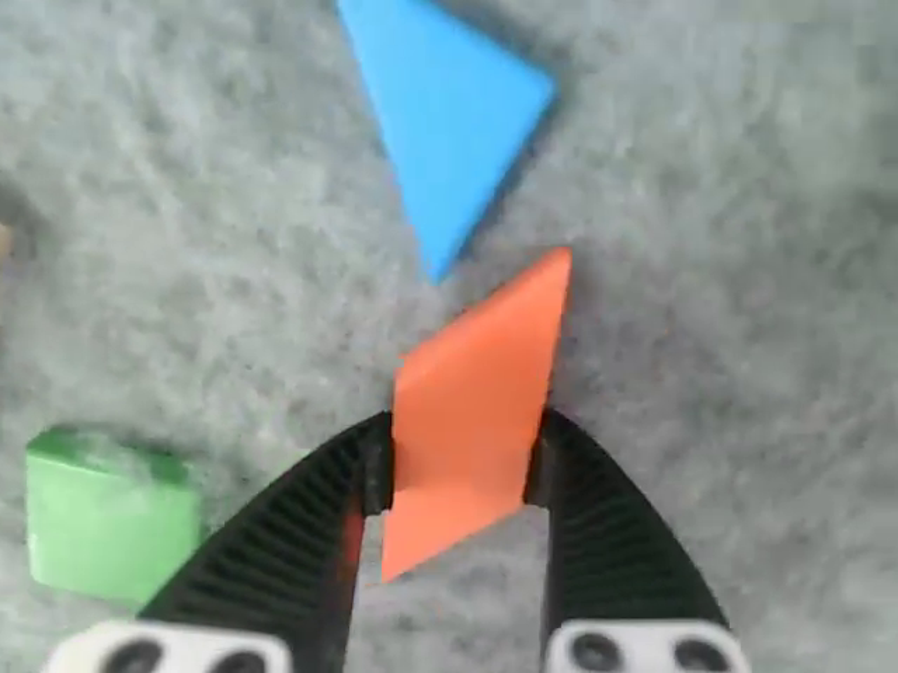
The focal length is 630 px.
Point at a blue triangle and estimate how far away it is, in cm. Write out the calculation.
Position in the image: (449, 107)
Edge pixels: (383, 142), (554, 85)
Span in the image = √((554 − 383)² + (142 − 85)²) = 180 px
Real span ≈ 2.3 cm
Distance = focal length × real span ÷ span in the image = 630 × 2.3 ÷ 180 = 8.1 cm
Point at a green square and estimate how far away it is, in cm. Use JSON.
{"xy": [108, 534], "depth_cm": 12.5}
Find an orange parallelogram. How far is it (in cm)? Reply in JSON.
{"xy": [477, 391], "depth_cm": 10.5}
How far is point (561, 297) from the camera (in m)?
0.095
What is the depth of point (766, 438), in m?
0.109
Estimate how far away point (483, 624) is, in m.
0.139
